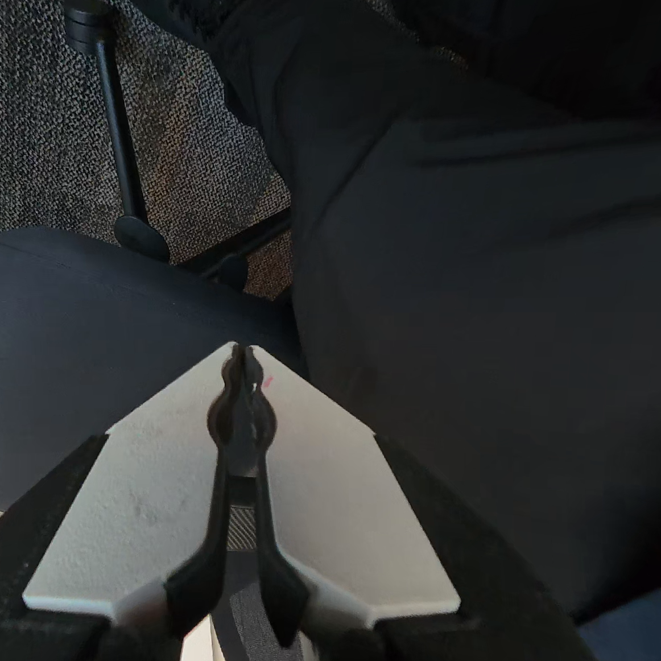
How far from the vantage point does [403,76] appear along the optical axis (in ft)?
1.14

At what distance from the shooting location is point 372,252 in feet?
0.86

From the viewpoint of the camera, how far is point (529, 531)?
0.19 meters

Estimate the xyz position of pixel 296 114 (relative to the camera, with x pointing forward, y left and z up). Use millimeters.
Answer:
(384, 33, 164)

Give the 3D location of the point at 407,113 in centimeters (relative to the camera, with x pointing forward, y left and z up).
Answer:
(30.4, -3.9, 12.4)

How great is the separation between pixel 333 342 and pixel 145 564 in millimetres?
218

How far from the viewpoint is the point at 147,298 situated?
382 mm

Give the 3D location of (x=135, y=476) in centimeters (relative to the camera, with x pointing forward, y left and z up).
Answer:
(7.6, 3.6, -2.7)

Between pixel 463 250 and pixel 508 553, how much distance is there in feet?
0.56

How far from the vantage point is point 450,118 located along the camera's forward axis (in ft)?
0.94

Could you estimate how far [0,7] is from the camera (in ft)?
1.90

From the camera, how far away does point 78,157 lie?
731 mm

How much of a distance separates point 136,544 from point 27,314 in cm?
39.1

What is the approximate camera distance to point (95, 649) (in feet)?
0.16

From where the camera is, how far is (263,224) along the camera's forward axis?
30.77 inches
